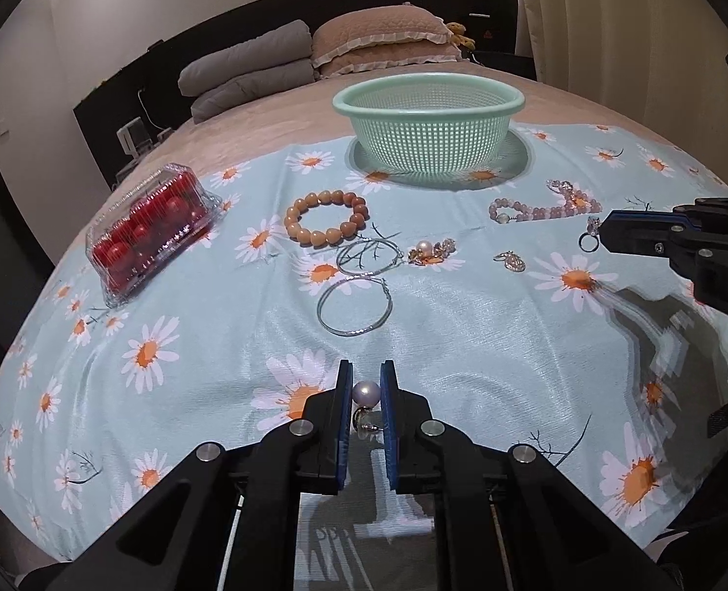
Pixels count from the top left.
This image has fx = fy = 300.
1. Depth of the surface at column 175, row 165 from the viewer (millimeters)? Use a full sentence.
The surface at column 175, row 165 appears at a camera distance of 284 mm.
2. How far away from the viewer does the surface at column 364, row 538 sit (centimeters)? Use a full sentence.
In camera coordinates, the surface at column 364, row 538 has a depth of 9.9 cm.
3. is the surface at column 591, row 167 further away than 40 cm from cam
no
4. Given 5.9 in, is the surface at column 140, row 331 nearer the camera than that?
no
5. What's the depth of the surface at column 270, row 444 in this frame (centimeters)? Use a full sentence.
The distance from the camera to the surface at column 270, row 444 is 7.0 cm.
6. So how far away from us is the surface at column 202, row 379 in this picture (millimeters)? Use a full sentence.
The range from the camera to the surface at column 202, row 379 is 160 mm.
